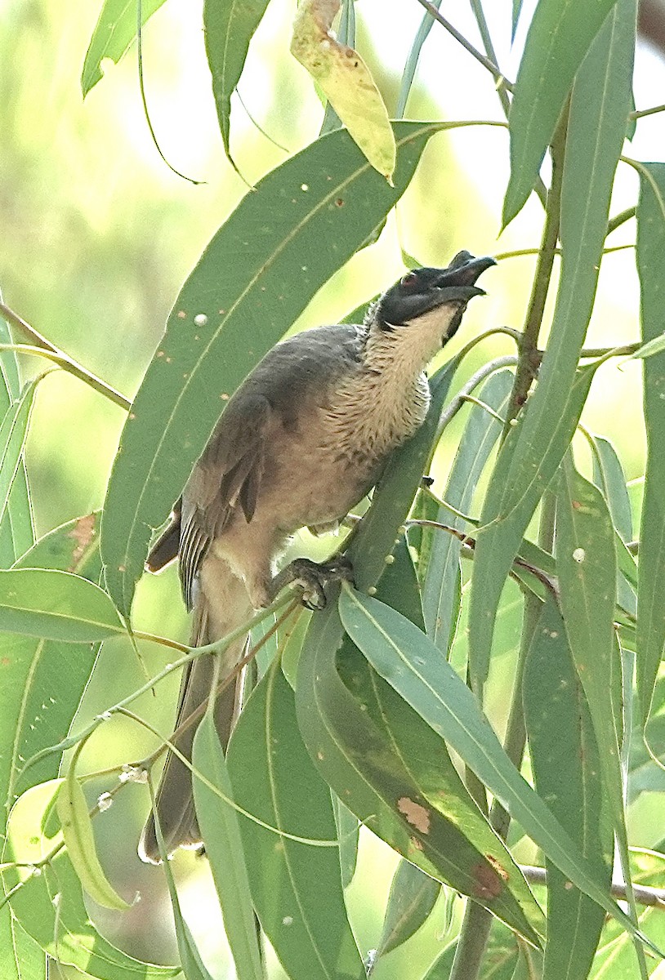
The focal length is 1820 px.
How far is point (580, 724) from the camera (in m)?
0.641
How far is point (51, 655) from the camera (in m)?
0.744
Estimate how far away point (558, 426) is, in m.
0.557
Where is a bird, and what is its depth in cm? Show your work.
Position in the image: (295, 486)
Edge pixels: (138, 848), (457, 256)
Size in the image = sqrt((457 - 138)^2 + (848 - 256)^2) = 672 px
Physical size: about 31.1 cm
Depth = focal length * physical size / size in the image = 1820 * 31.1 / 672 = 84.2 cm
